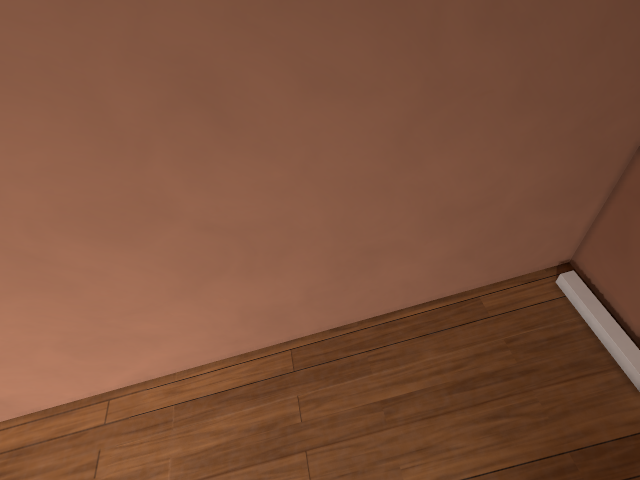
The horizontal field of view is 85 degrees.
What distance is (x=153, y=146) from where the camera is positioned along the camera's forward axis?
1.062 meters

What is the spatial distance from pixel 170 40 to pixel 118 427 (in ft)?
7.214

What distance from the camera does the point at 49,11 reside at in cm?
77.7

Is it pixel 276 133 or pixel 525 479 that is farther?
pixel 525 479

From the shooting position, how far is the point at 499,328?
6.554ft

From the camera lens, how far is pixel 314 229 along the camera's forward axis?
1.482 metres

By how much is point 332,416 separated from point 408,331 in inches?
25.52

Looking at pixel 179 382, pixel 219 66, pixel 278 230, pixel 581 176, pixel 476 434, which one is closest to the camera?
pixel 219 66

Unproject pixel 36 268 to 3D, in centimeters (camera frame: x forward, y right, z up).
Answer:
(134.1, -108.6, -10.9)

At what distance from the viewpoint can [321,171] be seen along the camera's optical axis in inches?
49.56

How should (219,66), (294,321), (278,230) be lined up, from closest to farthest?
1. (219,66)
2. (278,230)
3. (294,321)

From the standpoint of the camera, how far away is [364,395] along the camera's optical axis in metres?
1.925

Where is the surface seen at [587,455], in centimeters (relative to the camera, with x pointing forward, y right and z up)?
(157.7, 120.6, -97.1)

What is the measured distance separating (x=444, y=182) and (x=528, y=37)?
544 mm

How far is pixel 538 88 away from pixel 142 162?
4.328ft

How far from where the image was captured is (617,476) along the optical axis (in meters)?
1.514

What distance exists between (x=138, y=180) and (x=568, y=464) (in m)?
2.132

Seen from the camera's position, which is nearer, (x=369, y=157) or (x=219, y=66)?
(x=219, y=66)

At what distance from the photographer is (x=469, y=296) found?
2.152m

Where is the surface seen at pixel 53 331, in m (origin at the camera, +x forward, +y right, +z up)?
(1.661, -1.265, -0.434)

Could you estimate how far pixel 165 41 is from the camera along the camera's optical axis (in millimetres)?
863

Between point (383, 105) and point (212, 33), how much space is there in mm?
534

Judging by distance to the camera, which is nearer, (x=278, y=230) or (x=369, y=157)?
(x=369, y=157)
